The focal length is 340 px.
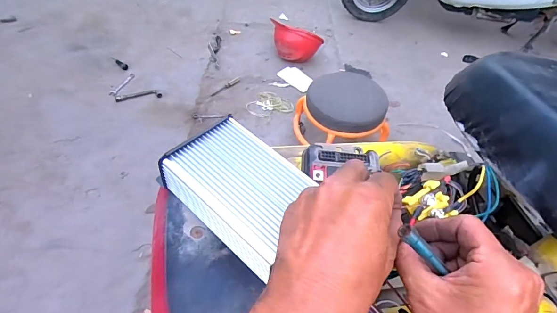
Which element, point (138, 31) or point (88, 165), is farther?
point (138, 31)

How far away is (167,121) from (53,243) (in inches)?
20.89

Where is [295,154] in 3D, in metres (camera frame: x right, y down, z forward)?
(0.022, -0.002, 0.448)

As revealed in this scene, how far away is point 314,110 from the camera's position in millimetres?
1084

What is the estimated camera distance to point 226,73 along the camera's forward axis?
4.951ft

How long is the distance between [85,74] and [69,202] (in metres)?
0.605

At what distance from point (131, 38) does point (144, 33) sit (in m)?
0.072

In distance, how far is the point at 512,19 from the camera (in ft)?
5.144

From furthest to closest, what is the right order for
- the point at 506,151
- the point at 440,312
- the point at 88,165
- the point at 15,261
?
the point at 88,165, the point at 15,261, the point at 506,151, the point at 440,312

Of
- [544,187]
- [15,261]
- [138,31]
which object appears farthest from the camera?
[138,31]

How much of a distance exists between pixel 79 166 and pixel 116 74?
1.537 ft

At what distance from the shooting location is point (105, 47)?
1.479m

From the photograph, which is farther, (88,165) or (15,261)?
(88,165)

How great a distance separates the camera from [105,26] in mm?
1594

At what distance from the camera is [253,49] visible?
64.94 inches

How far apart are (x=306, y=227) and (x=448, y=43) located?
1.886 m

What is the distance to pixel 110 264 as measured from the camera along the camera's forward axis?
89.9cm

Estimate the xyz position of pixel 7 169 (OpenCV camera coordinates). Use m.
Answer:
(-0.836, 0.040, 1.051)

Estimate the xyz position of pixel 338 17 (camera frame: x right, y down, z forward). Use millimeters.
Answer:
(330, -764, 1870)

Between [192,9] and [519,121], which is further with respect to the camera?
[192,9]

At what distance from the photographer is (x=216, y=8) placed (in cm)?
182.0

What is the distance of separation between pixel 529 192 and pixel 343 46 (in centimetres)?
151.7

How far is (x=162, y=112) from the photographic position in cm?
128.1
